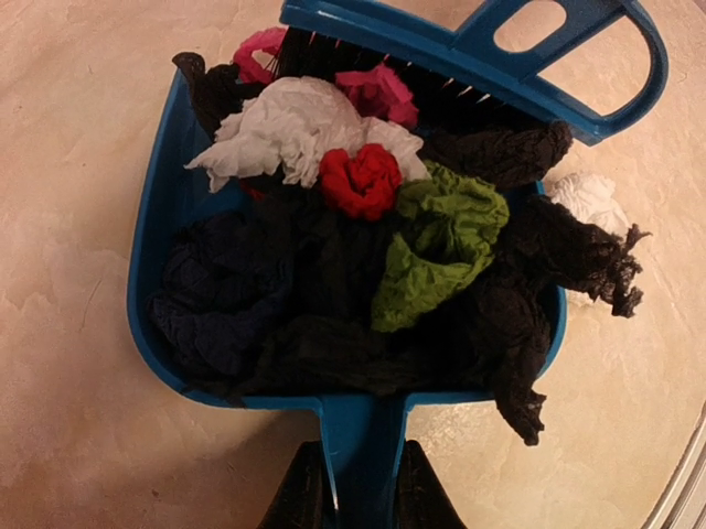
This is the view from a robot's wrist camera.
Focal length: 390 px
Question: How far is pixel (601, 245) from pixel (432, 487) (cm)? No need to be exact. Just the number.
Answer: 6

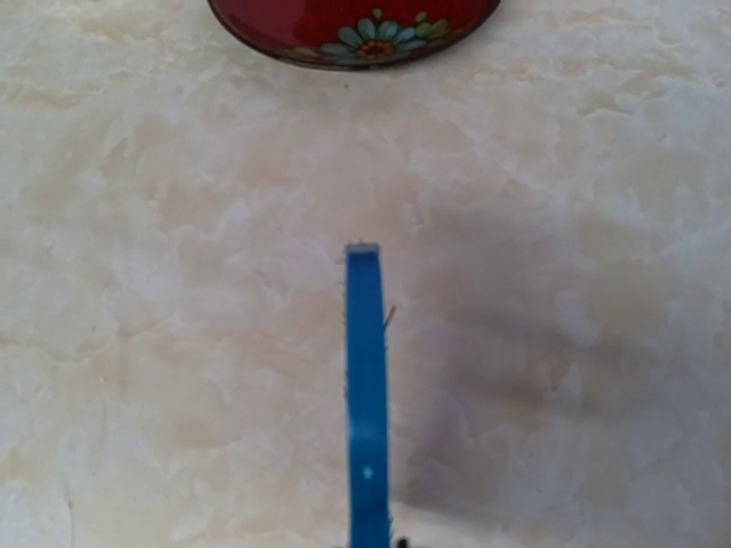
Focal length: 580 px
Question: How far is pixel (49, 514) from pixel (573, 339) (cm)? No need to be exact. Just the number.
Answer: 23

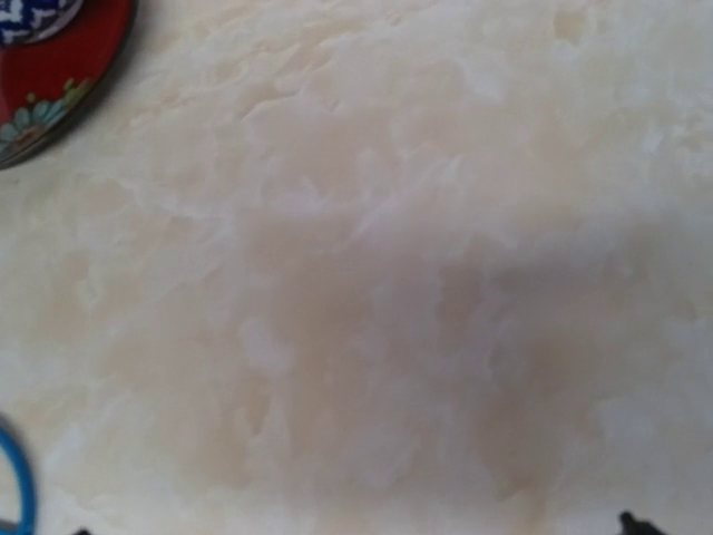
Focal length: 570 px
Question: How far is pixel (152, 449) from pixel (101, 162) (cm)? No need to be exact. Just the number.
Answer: 13

